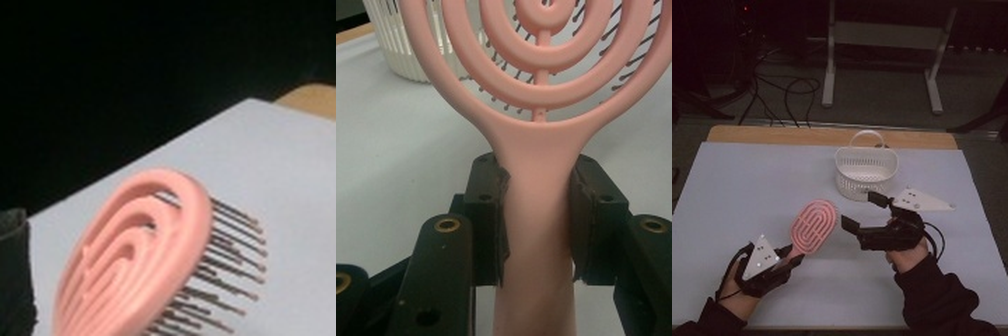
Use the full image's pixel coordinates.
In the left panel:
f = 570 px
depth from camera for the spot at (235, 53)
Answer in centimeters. around 134.0 cm
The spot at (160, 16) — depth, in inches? around 46.2 in
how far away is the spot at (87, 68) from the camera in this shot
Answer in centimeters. around 109.5 cm
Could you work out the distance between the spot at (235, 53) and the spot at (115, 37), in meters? around 0.341 m
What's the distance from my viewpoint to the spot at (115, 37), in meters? around 1.118 m
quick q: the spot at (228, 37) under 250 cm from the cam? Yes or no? yes
